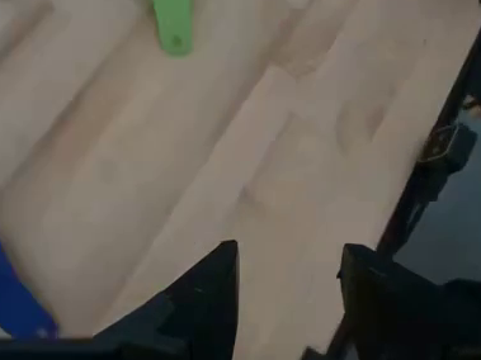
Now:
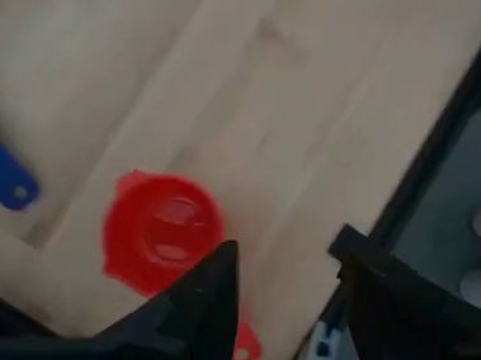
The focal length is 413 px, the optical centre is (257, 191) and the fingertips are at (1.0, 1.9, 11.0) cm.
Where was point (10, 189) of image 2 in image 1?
[32, 331]
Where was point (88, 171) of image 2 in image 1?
[103, 312]
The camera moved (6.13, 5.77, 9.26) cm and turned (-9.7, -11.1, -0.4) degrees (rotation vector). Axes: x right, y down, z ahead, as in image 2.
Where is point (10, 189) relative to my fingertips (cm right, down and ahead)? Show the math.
Same point in image 1: (32, 331)
Lens distortion: small
Without the rotation = (32, 331) rotated by (9.7, 11.1, 0.4) degrees = (133, 248)
Shift in x = 133 - 10 = 123 px
Pixels from centre = 133 - 257 = -124 px
Depth = (focal length * move right - pixels from centre * move ahead) / shift = (413 * 6.13 - (-124) * 9.26) / 123 = (2531.69 - (-1148.24)) / 123 = 3679.93 / 123 = 29.9 cm
Right of the camera ~ -18.1 cm
Down from the camera ~ -0.1 cm
Offset = (right, down, depth) - fingertips = (-18.1, -0.1, 29.9) - (1.0, 1.9, 11.0) = (-19.1, -2.0, 18.9) cm
Would the fingertips close on that exact spot? no
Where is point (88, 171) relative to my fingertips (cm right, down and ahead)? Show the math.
Same point in image 1: (103, 312)
Lens distortion: small
Without the rotation = (103, 312) rotated by (9.7, 11.1, 0.4) degrees = (192, 234)
Shift in x = 192 - 88 = 104 px
Pixels from centre = 192 - 257 = -65 px
Depth = (focal length * move right - pixels from centre * move ahead) / shift = (413 * 6.13 - (-65) * 9.26) / 104 = (2531.69 - (-601.9)) / 104 = 3133.59 / 104 = 30.1 cm
Right of the camera = (x - centre x) * depth / focal length = (88 - 257) * 30.1 / 413 = -12.3 cm
Down from the camera = (y - centre y) * depth / focal length = (171 - 191) * 30.1 / 413 = -1.5 cm
Offset = (right, down, depth) - fingertips = (-12.3, -1.5, 30.1) - (1.0, 1.9, 11.0) = (-13.3, -3.4, 19.1) cm
Would the fingertips close on that exact spot? no
